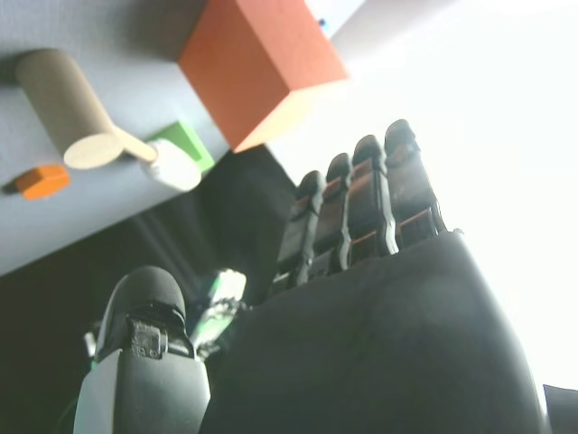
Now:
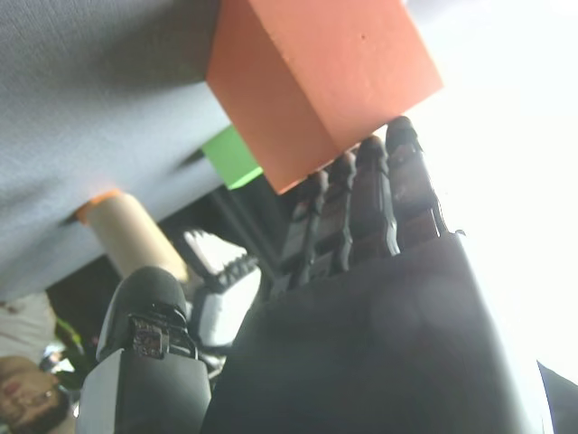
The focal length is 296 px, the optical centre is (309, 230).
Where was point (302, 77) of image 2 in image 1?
[266, 41]
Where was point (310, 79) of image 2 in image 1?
[270, 43]
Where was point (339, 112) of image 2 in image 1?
[289, 67]
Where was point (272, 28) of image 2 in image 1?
[247, 10]
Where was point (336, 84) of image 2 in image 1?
[286, 51]
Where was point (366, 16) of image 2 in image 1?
[301, 22]
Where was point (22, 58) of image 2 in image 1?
out of view
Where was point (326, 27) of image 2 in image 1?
[278, 20]
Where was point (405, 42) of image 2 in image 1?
[324, 43]
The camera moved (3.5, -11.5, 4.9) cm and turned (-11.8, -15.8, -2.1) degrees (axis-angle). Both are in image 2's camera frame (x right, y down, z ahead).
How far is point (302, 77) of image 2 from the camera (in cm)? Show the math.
Same point in image 1: (266, 41)
Lens distortion: small
Corrected for the turn = (266, 41) rotated by (11.8, 15.8, 2.1) degrees = (358, -60)
Shift in y = -60 - 77 = -137 px
Pixels from centre = -60 - 230 = -290 px
Depth = (focal length * move down - pixels from centre * move ahead) / shift = (296 * (-11.5) - (-290) * 4.9) / (-137) = (-3404 - (-1421)) / (-137) = -1983 / (-137) = 14.5 cm
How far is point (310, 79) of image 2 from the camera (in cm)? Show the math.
Same point in image 1: (270, 43)
Lens distortion: small
Corrected for the turn = (270, 43) rotated by (11.8, 15.8, 2.1) degrees = (362, -58)
Shift in y = -58 - 79 = -137 px
Pixels from centre = -58 - 230 = -288 px
Depth = (focal length * move down - pixels from centre * move ahead) / shift = (296 * (-11.5) - (-288) * 4.9) / (-137) = (-3404 - (-1411.2)) / (-137) = -1992.8 / (-137) = 14.5 cm
